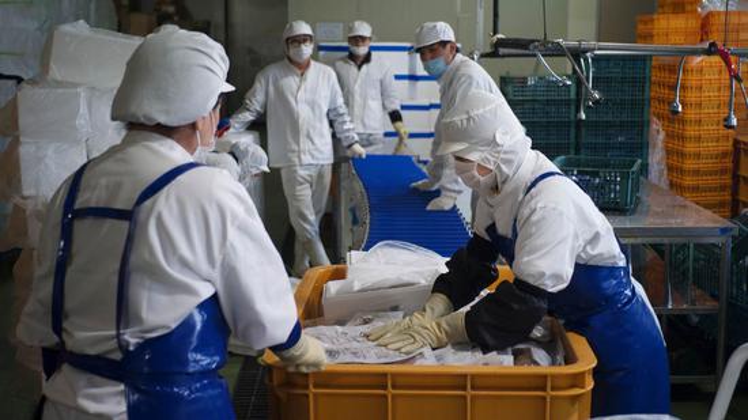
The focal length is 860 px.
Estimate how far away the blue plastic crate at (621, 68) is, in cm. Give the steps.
Edge pixels: (593, 68), (650, 69)
Real span ≈ 32.8 cm
Span in the image = √((650 - 593)² + (69 - 68)²) = 57 px
Depth = focal length · real span / span in the image = 860 · 32.8 / 57 = 494.9 cm
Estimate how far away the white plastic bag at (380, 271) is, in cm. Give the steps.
Edge pixels: (328, 283), (445, 269)
Real span ≈ 32.1 cm
Span in the image = √((445 - 328)² + (283 - 269)²) = 118 px
Depth = focal length · real span / span in the image = 860 · 32.1 / 118 = 233.9 cm
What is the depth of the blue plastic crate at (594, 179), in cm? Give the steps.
Edge pixels: (553, 162), (642, 166)
Real span ≈ 39.7 cm
Span in the image = √((642 - 553)² + (166 - 162)²) = 89 px
Depth = focal length · real span / span in the image = 860 · 39.7 / 89 = 383.6 cm
